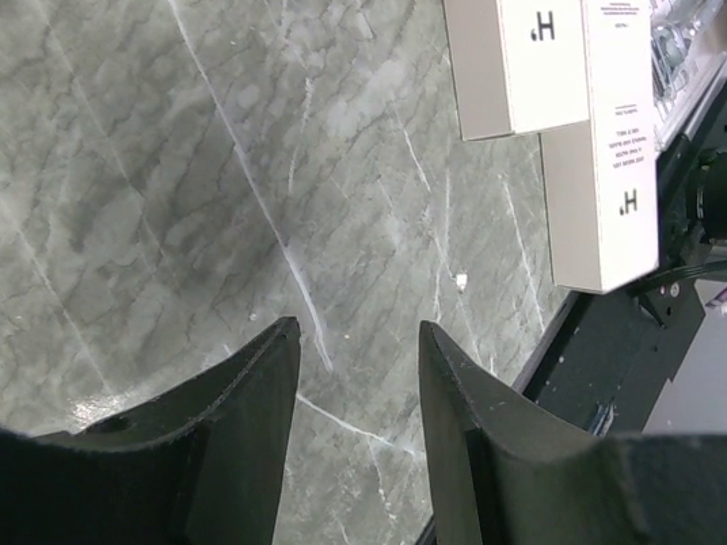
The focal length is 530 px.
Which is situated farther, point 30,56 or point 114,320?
point 114,320

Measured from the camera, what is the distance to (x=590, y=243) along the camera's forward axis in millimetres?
277

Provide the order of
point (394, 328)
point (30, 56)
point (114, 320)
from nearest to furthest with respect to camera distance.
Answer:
point (30, 56), point (114, 320), point (394, 328)

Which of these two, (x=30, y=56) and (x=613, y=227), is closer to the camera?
(x=30, y=56)

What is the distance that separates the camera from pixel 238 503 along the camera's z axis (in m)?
0.088

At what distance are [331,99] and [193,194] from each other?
0.069 metres

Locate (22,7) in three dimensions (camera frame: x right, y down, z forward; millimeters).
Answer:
(-101, -79, 158)

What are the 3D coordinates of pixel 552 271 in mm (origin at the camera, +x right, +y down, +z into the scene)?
(109, 0, 303)

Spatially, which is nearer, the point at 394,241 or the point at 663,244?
the point at 394,241

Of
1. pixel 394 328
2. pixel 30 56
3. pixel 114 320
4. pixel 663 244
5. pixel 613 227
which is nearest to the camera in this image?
pixel 30 56

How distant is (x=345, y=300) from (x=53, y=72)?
0.132 m

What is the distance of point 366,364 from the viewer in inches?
9.44

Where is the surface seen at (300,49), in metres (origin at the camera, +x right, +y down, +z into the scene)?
(-0.025, -0.087, 0.207)

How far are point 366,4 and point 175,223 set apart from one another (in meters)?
0.121

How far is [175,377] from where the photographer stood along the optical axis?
0.195 metres

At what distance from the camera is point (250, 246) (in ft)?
0.671

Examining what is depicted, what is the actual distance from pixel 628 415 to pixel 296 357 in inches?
11.65

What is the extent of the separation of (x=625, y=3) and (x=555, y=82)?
0.070 metres

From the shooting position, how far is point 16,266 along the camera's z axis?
0.541ft

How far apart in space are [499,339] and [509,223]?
63mm

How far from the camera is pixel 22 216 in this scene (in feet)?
0.538

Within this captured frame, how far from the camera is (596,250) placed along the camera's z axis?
0.903ft

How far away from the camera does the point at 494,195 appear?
0.272 metres
